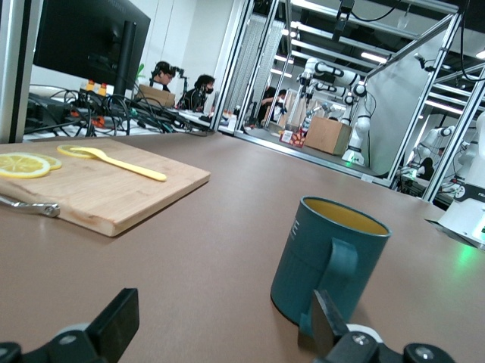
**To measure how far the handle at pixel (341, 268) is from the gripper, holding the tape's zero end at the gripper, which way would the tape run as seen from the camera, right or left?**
right

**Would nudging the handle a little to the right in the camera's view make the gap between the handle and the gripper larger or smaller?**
larger

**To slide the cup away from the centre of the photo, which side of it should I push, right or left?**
left

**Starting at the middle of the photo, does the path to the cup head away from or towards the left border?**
away from

